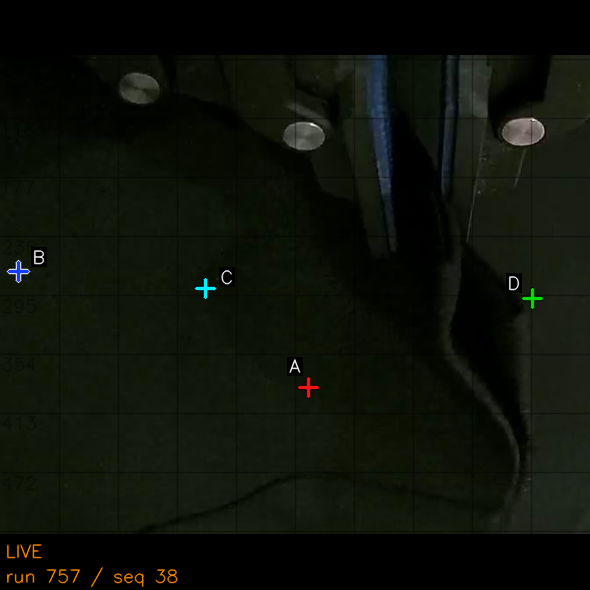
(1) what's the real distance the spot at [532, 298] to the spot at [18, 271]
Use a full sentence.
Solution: The distance of the spot at [532, 298] from the spot at [18, 271] is about 156 millimeters.
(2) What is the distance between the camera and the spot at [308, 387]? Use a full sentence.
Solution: The spot at [308, 387] sits 139 millimeters from the camera.
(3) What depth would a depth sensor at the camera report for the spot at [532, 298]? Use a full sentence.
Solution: The spot at [532, 298] is at a depth of 172 millimeters.
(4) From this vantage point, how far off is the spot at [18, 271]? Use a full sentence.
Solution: From the lens, the spot at [18, 271] is about 104 millimeters away.
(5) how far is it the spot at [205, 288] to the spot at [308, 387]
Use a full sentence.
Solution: The distance from the spot at [205, 288] to the spot at [308, 387] is 39 millimeters.
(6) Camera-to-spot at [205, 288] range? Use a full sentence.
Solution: The depth of the spot at [205, 288] is 123 millimeters.
